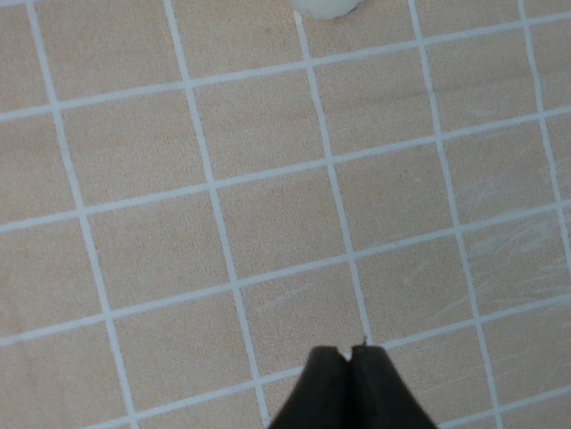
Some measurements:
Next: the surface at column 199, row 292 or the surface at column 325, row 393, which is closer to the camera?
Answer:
The surface at column 325, row 393.
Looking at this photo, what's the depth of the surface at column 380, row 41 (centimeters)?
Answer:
Approx. 26.6 centimeters.
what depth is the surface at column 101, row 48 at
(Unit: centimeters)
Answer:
Approx. 25.0 centimeters.
